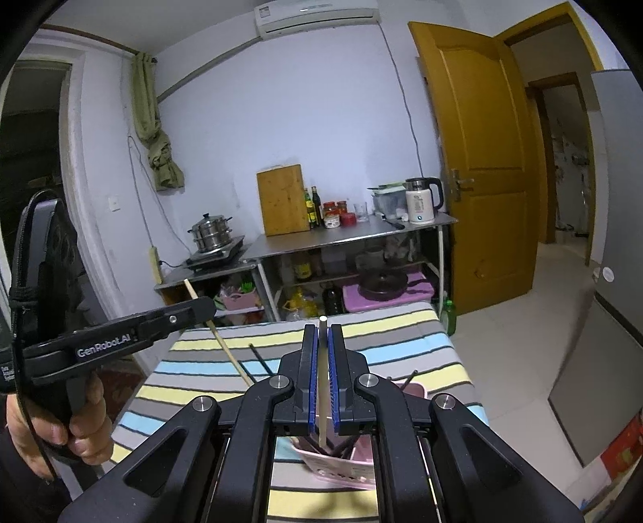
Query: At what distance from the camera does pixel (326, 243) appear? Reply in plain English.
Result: That's 1268mm.
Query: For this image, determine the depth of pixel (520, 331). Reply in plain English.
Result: Pixel (520, 331) sits about 1190mm away.
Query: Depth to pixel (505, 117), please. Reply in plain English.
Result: Pixel (505, 117) sits about 1000mm away.
